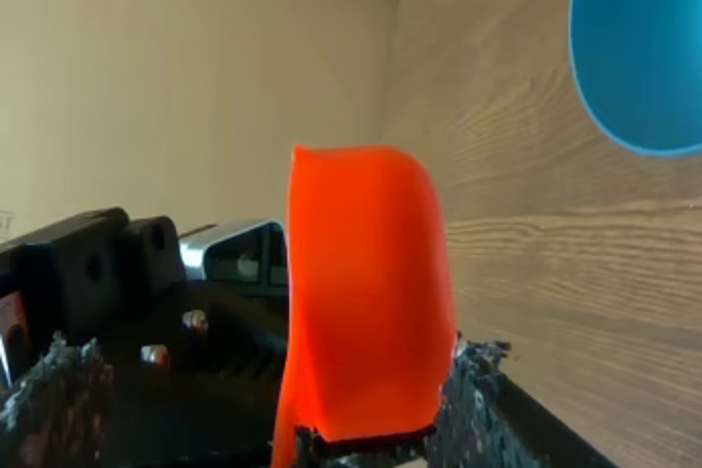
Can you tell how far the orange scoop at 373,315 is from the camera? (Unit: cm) About 12.1 cm.
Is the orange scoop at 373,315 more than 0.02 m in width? Yep.
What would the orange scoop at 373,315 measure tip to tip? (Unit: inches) About 2.2 in.
